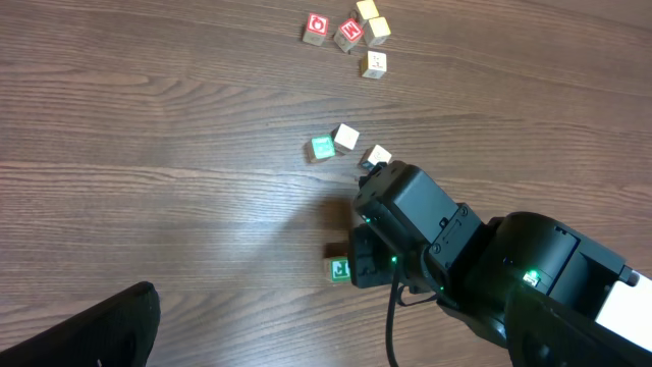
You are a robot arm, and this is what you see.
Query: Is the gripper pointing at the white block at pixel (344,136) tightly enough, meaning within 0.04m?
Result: No.
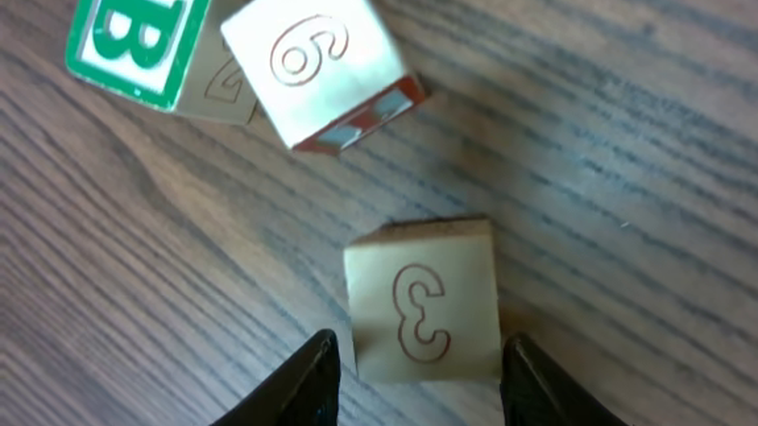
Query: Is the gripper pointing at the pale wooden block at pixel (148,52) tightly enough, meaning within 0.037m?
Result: No.
